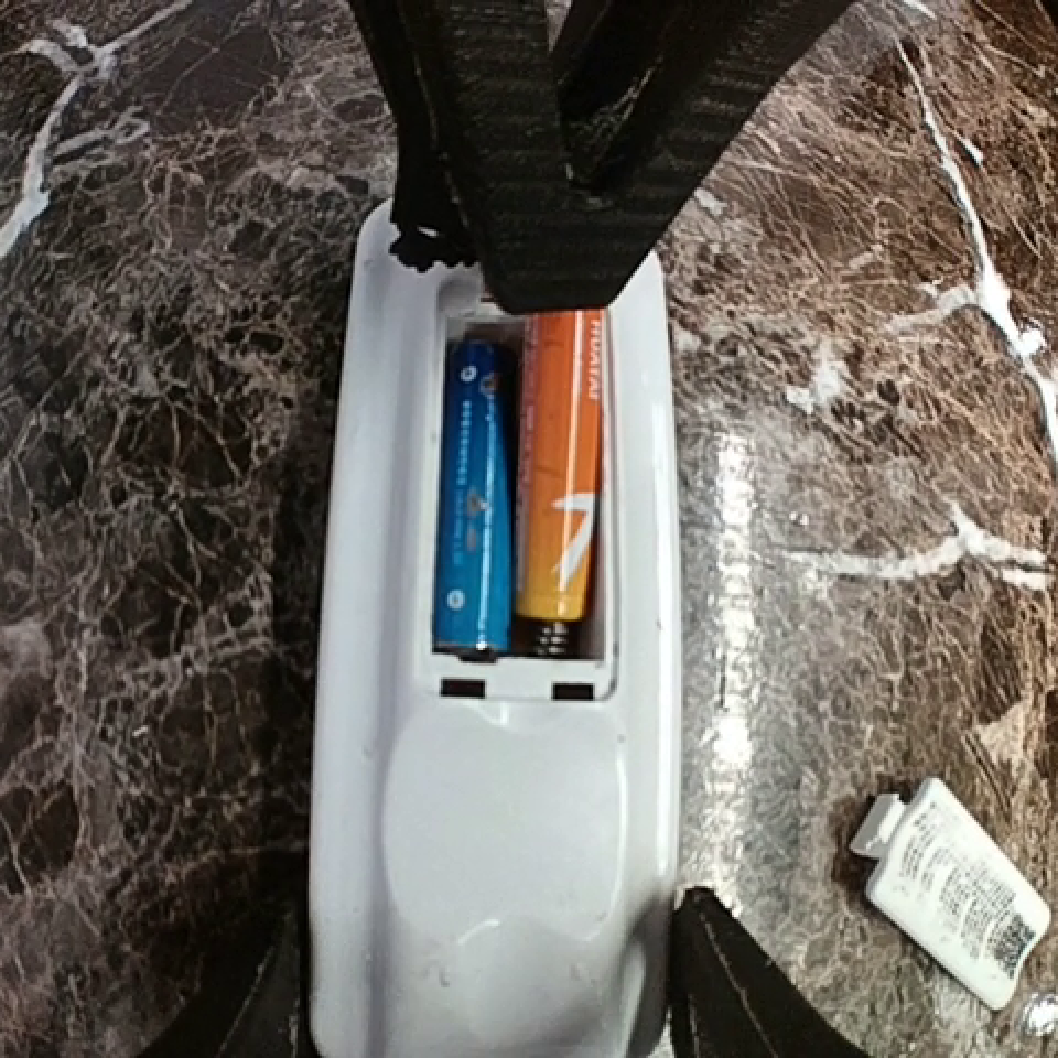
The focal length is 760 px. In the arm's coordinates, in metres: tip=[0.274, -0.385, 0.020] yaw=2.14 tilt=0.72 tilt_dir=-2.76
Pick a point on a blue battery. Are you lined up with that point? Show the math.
Blue battery: pixel (477, 490)
Spot straight below the gripper: (493, 933)
Offset right in the picture ≈ -0.003 m
Offset up in the picture ≈ 0.058 m
Picture right, in the arm's axes = (cos(yaw), sin(yaw)) = (cos(2.14), sin(2.14)) = (-0.539, 0.842)
Picture up, in the arm's axes = (-sin(yaw), cos(yaw)) = (-0.842, -0.539)
Move = offset right * picture right + offset up * picture up = -0.003 * (-0.539, 0.842) + 0.058 * (-0.842, -0.539) = (-0.047, -0.034) m
Goal = tip + move = (0.274, -0.385) + (-0.047, -0.034) = (0.227, -0.419) m
Distance to move = sqrt((-0.047)^2 + (-0.034)^2) = 0.058 m
Lined up (within 0.02 m)? 0.058 >= 0.02, so no
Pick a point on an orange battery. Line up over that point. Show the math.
Orange battery: pixel (560, 406)
Spot straight below the gripper: (493, 933)
Offset right in the picture ≈ 0.007 m
Offset up in the picture ≈ 0.068 m
Picture right, in the arm's axes = (cos(yaw), sin(yaw)) = (cos(2.14), sin(2.14)) = (-0.539, 0.842)
Picture up, in the arm's axes = (-sin(yaw), cos(yaw)) = (-0.842, -0.539)
Move = offset right * picture right + offset up * picture up = 0.007 * (-0.539, 0.842) + 0.068 * (-0.842, -0.539) = (-0.061, -0.031) m
Goal = tip + move = (0.274, -0.385) + (-0.061, -0.031) = (0.213, -0.416) m
Distance to move = sqrt((-0.061)^2 + (-0.031)^2) = 0.068 m
Lined up before moving (within 0.02 m)? 0.068 >= 0.02, so no
